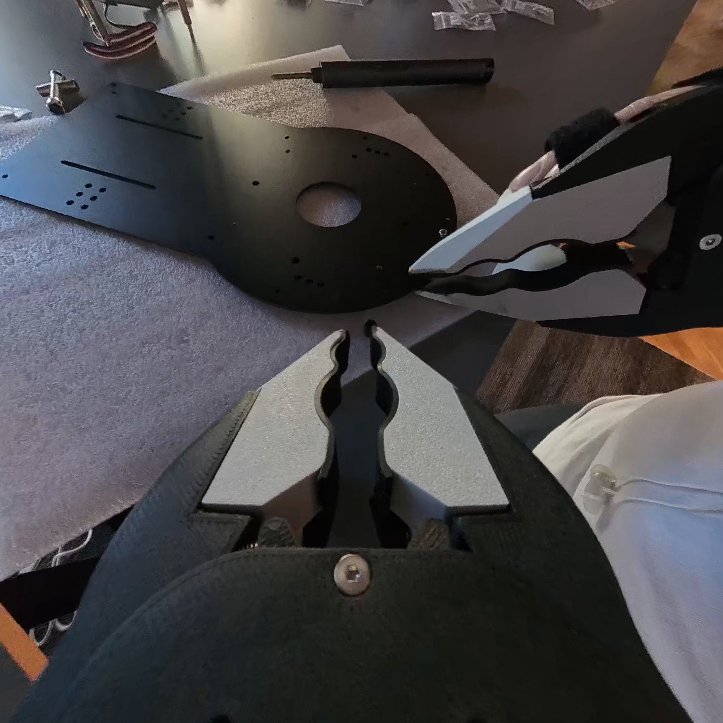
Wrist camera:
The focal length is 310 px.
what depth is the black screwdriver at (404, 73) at It's roughly 10.0in from the lens.
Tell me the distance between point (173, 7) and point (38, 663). Roughly 19.7in in a straight line.
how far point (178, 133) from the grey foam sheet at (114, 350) ~6.6in
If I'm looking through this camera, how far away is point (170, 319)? Somewhere near 6.2in.
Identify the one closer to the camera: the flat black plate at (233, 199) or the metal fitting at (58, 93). The closer one is the flat black plate.
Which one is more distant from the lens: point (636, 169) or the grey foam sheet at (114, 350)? The grey foam sheet at (114, 350).
